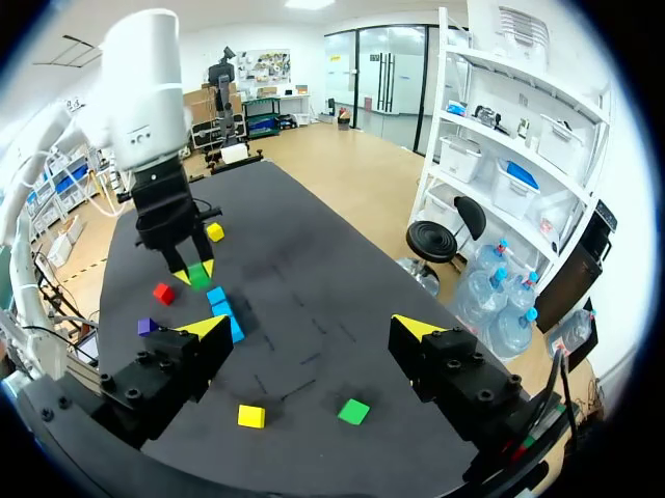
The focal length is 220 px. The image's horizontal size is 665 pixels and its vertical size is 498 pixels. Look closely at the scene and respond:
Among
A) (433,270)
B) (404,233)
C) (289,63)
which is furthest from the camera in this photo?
(289,63)

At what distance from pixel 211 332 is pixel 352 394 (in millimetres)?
272

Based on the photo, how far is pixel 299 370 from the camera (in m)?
0.29

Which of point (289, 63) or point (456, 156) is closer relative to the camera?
point (456, 156)

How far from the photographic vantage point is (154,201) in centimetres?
19.4

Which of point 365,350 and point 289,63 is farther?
point 289,63

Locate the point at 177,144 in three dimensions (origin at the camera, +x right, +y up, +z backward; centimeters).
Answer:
(-15.1, 10.4, -18.2)

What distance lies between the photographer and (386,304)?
37.7 centimetres

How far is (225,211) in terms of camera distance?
0.59 metres

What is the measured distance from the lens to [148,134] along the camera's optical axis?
148 millimetres

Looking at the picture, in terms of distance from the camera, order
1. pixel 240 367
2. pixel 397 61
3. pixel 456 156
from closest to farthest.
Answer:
pixel 240 367
pixel 456 156
pixel 397 61

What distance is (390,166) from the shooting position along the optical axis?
8.561 ft

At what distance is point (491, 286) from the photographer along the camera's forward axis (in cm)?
77.4

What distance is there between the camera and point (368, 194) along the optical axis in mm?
2092

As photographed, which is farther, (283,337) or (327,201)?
(327,201)

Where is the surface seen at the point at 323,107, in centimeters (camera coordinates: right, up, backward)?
(12.0, 300.6, -424.5)

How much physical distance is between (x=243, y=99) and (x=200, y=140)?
1.25 meters

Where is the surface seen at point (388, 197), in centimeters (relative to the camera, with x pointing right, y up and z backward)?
(68.5, 43.5, -205.5)

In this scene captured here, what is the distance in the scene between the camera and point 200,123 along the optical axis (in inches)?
113.18

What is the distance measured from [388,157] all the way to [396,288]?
2896mm

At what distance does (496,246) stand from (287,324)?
4.142 feet

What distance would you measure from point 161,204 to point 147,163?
0.05 m

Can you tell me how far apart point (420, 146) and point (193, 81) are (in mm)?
4058
